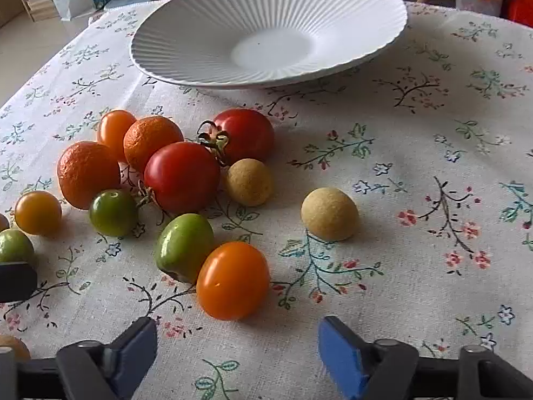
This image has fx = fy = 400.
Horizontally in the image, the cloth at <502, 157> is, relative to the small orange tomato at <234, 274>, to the right.
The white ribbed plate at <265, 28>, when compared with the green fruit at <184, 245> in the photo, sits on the right.
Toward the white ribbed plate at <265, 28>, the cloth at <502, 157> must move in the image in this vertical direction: up.
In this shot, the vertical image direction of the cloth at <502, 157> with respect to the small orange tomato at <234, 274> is up.
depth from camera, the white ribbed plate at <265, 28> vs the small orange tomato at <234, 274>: farther
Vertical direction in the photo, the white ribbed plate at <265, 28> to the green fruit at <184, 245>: down.
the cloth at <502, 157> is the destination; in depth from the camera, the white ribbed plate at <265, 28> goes closer
